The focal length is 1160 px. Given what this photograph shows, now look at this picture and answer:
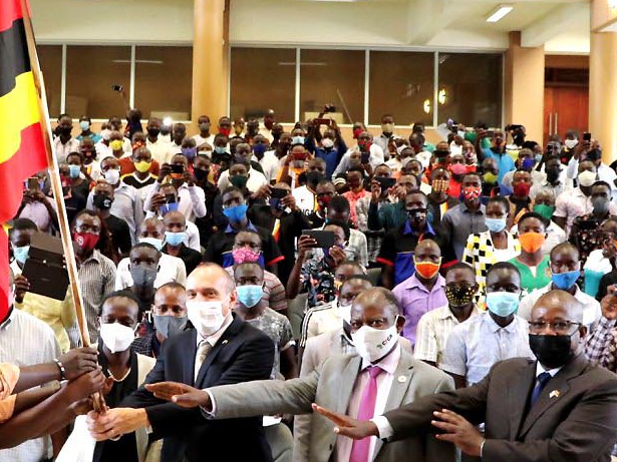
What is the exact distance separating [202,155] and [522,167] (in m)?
4.04

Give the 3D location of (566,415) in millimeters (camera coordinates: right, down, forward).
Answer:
(946, 679, 4329)

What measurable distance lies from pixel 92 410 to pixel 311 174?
25.3 feet

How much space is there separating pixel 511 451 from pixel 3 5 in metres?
2.38

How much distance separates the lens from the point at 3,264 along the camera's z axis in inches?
149

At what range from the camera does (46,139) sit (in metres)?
3.76

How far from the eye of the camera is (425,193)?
11622 mm

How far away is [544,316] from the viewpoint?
4400 millimetres

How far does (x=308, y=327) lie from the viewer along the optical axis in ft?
24.0

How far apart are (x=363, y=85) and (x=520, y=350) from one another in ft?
56.8

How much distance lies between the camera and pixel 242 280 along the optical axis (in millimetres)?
6851

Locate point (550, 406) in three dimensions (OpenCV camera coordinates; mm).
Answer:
(893, 651, 4357)

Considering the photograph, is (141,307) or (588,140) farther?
(588,140)

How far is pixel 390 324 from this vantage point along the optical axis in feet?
15.4

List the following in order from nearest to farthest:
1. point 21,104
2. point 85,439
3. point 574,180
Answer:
point 21,104
point 85,439
point 574,180

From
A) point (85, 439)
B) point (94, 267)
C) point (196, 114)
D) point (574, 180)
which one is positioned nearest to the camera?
point (85, 439)

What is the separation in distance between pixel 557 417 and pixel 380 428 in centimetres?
65

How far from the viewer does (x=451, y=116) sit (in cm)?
2374

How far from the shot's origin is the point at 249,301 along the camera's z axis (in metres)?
6.82

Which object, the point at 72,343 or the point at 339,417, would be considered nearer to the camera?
the point at 339,417

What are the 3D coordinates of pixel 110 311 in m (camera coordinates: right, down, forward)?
(-0.94, 0.38, 5.46)

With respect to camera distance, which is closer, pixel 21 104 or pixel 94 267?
pixel 21 104

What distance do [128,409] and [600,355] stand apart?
105 inches
